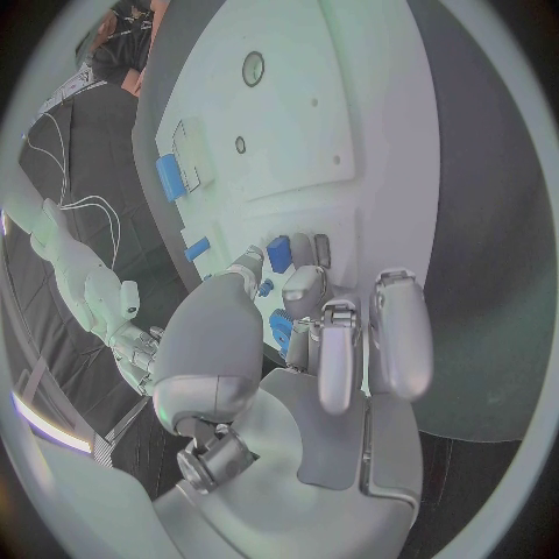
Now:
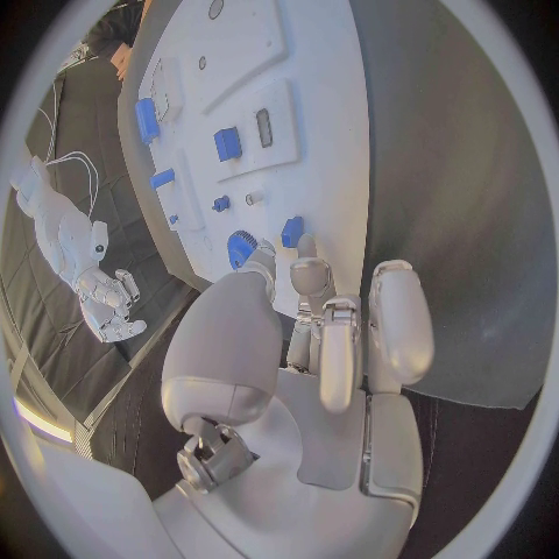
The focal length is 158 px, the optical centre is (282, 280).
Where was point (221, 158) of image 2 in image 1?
[276, 272]
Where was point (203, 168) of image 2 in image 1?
[244, 249]
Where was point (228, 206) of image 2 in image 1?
[272, 289]
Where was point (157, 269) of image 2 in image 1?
[179, 293]
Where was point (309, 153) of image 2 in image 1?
[365, 281]
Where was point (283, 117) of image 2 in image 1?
[345, 249]
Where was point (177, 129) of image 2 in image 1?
[210, 200]
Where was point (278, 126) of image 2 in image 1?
[339, 255]
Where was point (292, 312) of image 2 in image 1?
hidden
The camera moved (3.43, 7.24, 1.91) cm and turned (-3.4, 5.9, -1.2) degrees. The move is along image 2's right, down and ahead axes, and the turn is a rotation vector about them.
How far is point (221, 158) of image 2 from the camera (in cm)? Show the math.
Same point in image 1: (276, 272)
Lens distortion: too large to triangulate
Depth ≈ 12.0 cm
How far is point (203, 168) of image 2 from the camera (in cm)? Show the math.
Same point in image 1: (244, 249)
Lens distortion: too large to triangulate
Depth ≈ 17.3 cm
